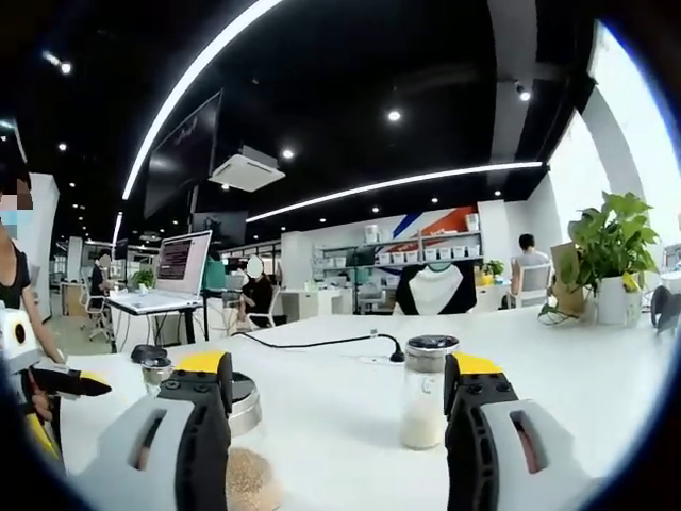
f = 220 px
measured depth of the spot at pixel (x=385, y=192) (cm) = 485
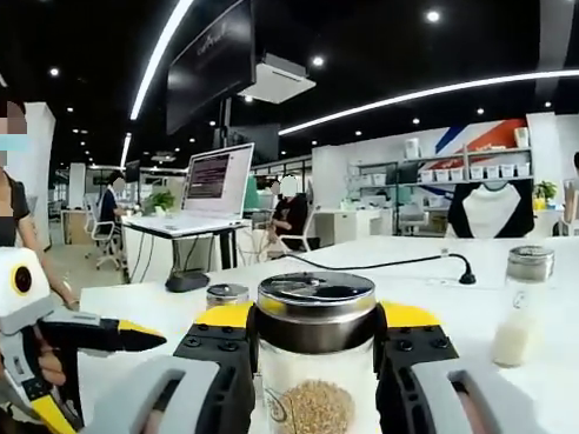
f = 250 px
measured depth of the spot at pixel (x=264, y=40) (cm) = 262
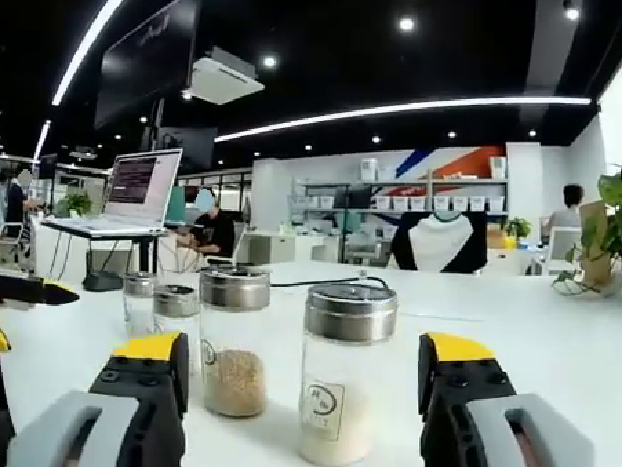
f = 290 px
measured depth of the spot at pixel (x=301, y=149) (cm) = 584
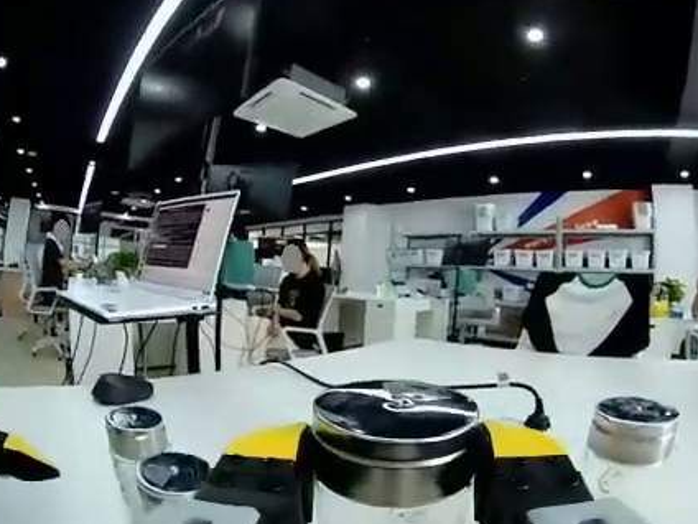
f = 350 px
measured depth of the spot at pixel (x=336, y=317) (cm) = 422
